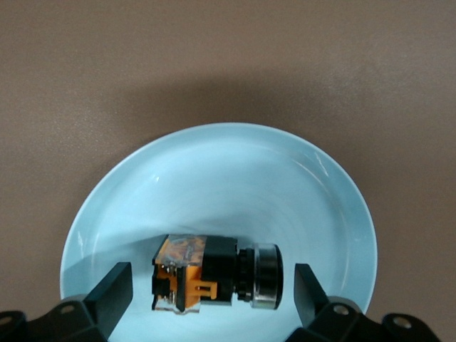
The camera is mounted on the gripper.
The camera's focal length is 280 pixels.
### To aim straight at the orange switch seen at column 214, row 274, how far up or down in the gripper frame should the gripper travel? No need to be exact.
up by 14 mm

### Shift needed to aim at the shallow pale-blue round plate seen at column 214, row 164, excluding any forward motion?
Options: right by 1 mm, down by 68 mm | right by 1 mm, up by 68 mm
right by 1 mm, up by 68 mm

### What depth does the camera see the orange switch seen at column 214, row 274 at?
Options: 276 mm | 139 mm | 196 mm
139 mm

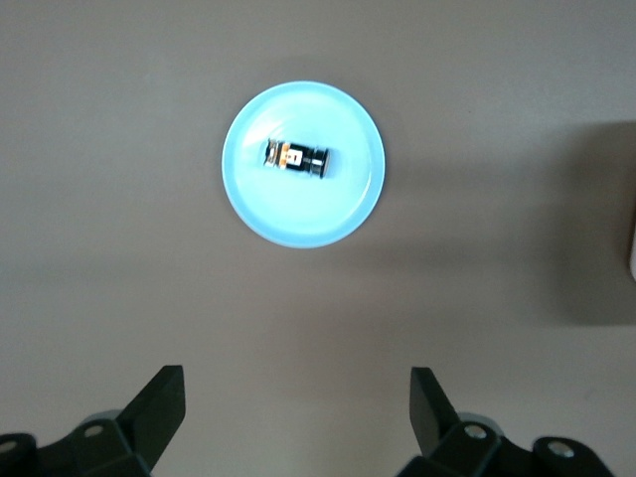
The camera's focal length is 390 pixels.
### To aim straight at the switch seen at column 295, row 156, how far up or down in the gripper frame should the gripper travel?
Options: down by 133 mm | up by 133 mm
up by 133 mm

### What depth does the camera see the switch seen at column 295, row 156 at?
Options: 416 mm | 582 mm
416 mm

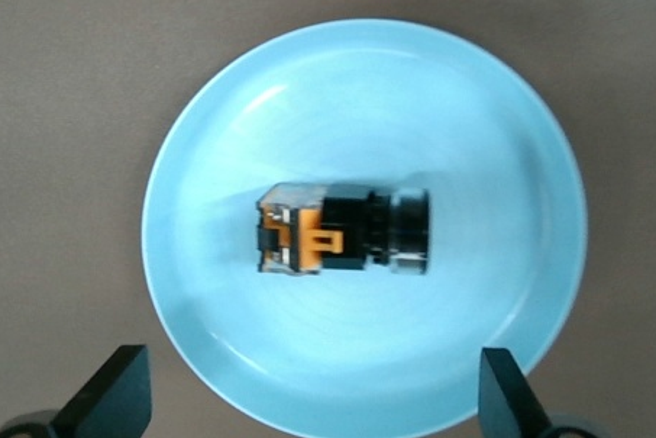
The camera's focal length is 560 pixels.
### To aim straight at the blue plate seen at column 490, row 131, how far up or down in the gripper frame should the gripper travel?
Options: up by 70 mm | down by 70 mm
up by 70 mm

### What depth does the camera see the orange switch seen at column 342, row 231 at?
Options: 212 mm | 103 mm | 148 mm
212 mm

